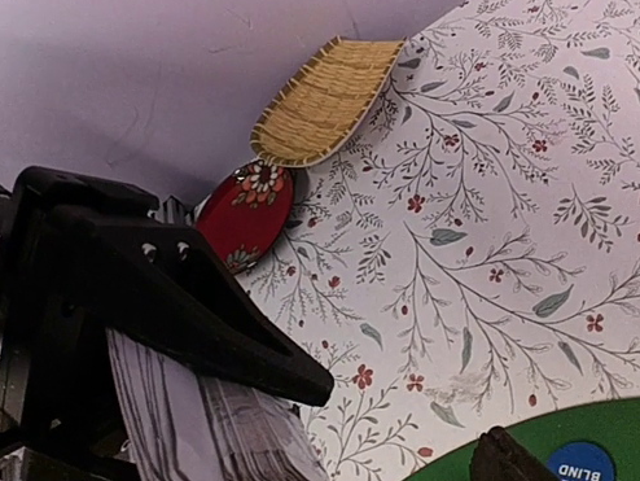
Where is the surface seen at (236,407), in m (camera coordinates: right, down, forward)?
(-0.019, 0.037, 0.093)

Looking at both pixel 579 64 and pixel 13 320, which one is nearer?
pixel 13 320

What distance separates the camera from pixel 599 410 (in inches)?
9.07

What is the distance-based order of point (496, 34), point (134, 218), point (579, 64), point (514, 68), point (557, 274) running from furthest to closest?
point (496, 34) → point (514, 68) → point (579, 64) → point (557, 274) → point (134, 218)

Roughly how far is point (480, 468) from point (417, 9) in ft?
2.047

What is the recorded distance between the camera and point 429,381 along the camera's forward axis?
31.1 centimetres

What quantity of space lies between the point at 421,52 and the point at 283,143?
0.205m

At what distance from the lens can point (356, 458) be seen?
0.312 meters

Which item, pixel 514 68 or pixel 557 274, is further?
pixel 514 68

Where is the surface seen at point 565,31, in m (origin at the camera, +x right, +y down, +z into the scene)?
(0.264, -0.224, 0.389)

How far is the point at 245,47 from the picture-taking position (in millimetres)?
539

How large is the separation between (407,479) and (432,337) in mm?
109

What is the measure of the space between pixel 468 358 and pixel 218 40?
47.3cm

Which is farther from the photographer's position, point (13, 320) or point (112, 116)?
point (112, 116)

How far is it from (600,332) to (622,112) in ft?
0.654

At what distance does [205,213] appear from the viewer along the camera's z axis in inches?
21.55

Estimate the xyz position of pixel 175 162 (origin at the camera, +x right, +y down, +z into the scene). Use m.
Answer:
(-0.215, -0.114, 0.626)

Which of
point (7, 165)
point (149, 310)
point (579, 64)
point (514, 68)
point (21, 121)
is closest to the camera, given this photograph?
point (149, 310)

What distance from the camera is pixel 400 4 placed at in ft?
1.816

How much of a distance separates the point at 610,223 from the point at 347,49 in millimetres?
397

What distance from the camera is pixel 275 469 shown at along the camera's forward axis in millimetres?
73

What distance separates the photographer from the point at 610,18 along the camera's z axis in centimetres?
36.1

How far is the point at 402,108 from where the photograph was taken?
0.470 metres
